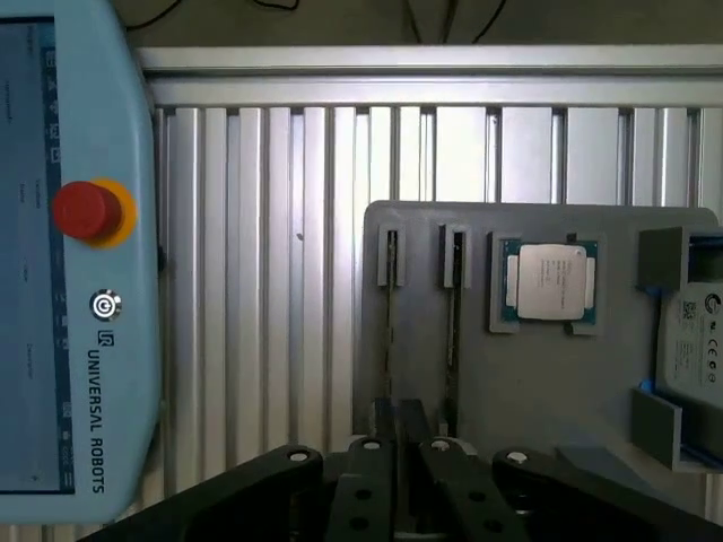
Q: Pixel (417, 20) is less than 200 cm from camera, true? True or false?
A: True.
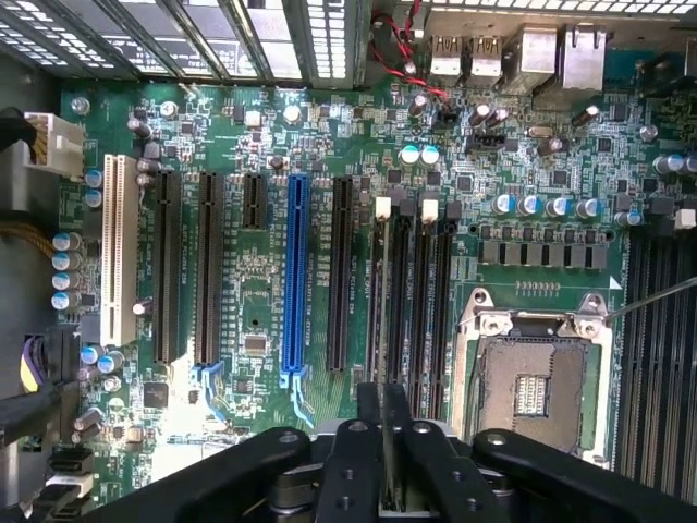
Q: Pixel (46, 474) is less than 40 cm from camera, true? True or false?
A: True.
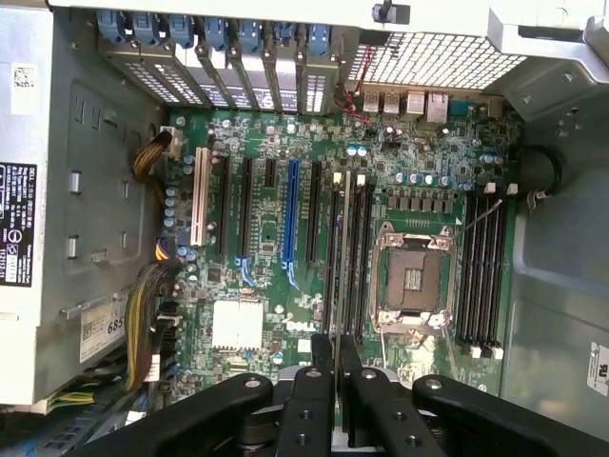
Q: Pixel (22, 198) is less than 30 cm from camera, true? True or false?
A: True.
